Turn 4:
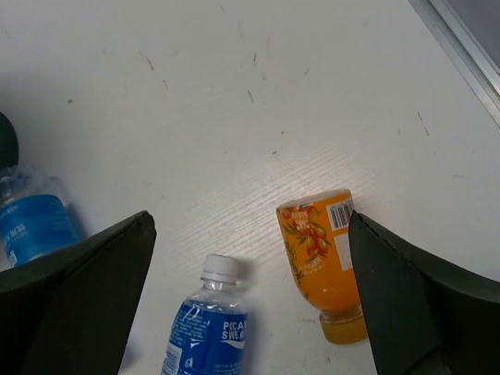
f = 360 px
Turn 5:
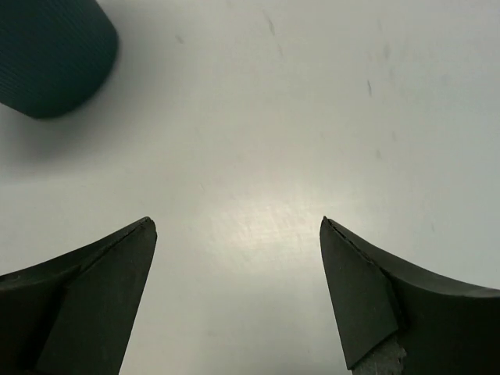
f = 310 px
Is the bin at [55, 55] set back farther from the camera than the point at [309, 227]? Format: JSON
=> {"answer": true}
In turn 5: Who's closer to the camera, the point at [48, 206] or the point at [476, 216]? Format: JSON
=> {"answer": "point at [476, 216]"}
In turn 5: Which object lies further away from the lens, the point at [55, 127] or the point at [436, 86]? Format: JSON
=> {"answer": "point at [55, 127]"}
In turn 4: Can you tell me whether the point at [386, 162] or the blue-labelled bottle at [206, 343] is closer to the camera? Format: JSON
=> {"answer": "blue-labelled bottle at [206, 343]"}
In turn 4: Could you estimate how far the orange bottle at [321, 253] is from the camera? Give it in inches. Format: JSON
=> {"answer_in": 10.4}
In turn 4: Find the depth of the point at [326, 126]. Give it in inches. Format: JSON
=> {"answer_in": 13.9}
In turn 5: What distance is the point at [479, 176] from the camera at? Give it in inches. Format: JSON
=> {"answer_in": 9.6}
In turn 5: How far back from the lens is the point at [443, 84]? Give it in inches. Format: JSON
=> {"answer_in": 10.7}
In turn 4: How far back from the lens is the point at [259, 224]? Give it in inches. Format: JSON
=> {"answer_in": 13.9}
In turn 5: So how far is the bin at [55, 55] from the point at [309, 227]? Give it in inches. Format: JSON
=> {"answer_in": 11.8}
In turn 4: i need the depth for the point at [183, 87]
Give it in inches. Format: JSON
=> {"answer_in": 15.9}
